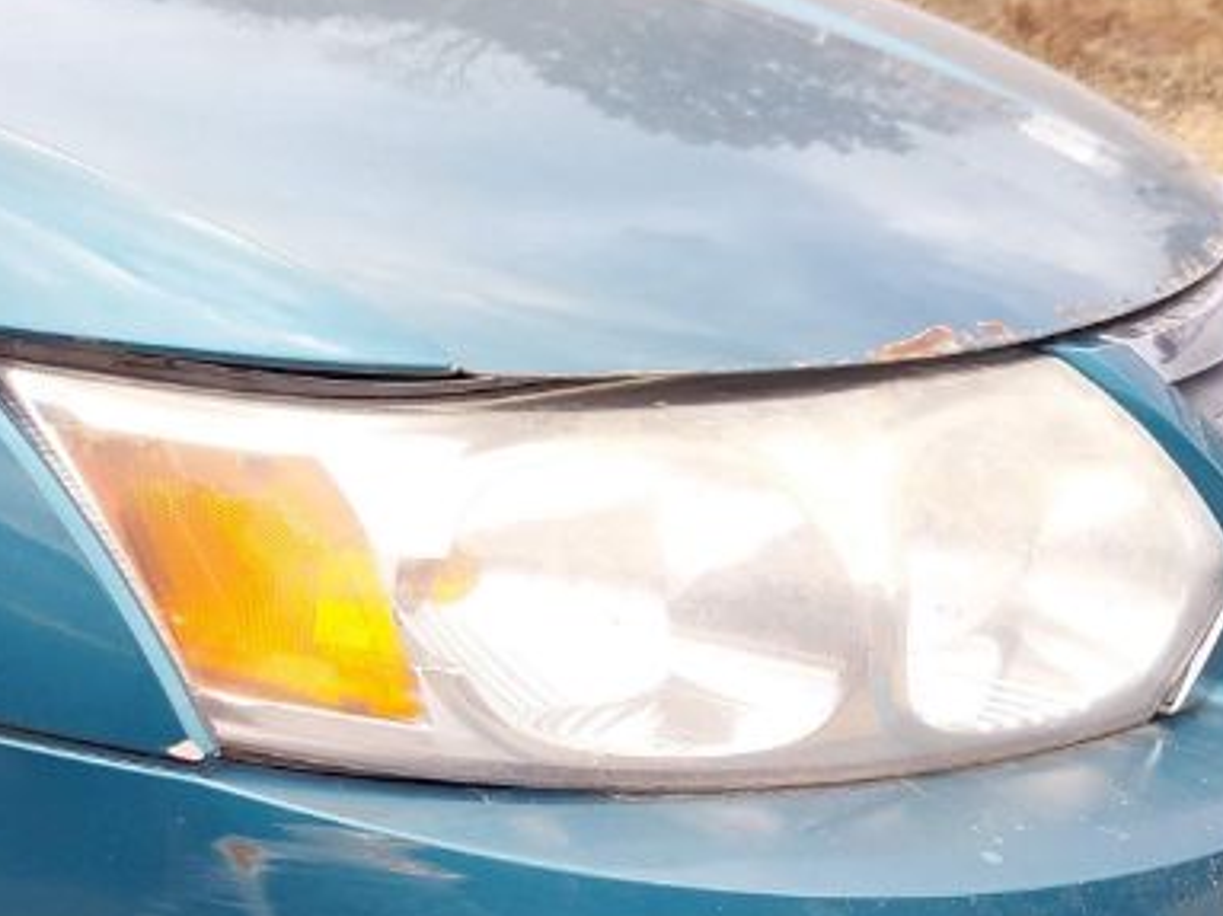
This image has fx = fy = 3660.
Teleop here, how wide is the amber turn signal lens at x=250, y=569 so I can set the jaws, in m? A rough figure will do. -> 0.08 m
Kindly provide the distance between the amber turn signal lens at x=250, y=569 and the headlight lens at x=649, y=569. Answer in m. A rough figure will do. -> 0.16 m
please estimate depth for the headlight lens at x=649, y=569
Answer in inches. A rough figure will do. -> 54 in
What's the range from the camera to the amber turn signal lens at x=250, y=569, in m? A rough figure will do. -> 1.31 m
